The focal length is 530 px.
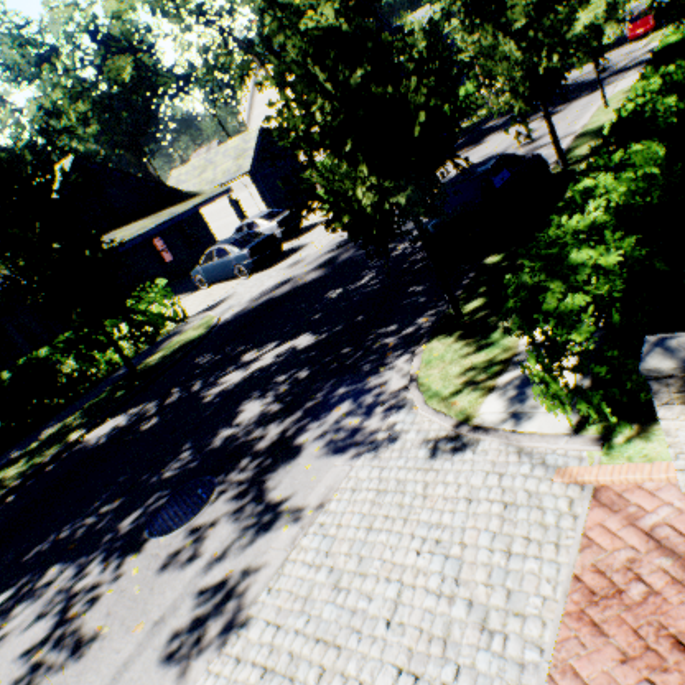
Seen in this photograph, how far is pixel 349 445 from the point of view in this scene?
7.70 m

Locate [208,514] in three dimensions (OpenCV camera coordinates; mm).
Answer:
(-1855, 2410, 7988)

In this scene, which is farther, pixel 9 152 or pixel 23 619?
pixel 9 152

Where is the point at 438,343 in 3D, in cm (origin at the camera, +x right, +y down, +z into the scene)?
(167, -1, 886)

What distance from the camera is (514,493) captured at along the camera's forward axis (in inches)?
213

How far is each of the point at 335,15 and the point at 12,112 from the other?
87.1 metres

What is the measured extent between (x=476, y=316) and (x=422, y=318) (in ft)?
4.99

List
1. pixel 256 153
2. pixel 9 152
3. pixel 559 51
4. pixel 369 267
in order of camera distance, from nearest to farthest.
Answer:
pixel 559 51
pixel 369 267
pixel 256 153
pixel 9 152

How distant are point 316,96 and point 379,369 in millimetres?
4556

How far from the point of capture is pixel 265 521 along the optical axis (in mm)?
7171

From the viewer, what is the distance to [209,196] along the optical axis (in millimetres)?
27681

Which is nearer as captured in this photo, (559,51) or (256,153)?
(559,51)

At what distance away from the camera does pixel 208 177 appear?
3838 centimetres

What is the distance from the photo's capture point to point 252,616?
5.86m

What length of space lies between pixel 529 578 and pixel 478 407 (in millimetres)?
2535

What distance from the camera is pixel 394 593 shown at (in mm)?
5118

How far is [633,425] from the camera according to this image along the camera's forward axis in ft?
17.4

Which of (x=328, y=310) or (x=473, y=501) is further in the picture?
(x=328, y=310)

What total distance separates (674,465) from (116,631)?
6.40m

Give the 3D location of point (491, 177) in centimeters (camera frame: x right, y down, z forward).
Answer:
(341, -377, 1139)

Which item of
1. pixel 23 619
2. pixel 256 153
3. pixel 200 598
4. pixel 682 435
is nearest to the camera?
pixel 682 435

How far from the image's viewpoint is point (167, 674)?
5.81 metres

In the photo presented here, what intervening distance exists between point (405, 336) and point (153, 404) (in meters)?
6.91
